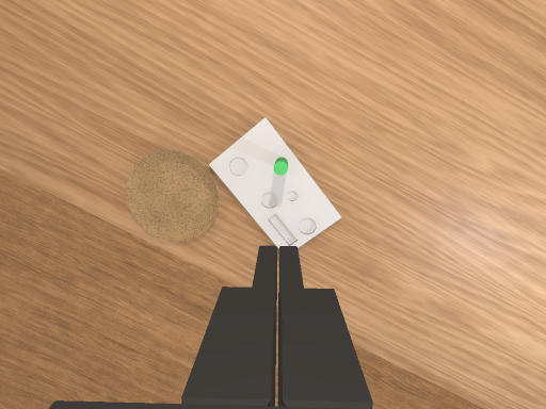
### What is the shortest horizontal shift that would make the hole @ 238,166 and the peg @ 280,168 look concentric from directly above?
roughly 7 cm

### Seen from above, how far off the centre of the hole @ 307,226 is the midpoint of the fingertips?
roughly 10 cm

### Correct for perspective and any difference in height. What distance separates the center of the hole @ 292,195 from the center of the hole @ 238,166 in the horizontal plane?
roughly 11 cm

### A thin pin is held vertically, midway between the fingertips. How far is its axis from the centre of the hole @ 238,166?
roughly 8 cm

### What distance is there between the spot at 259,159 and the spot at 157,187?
roughly 20 cm

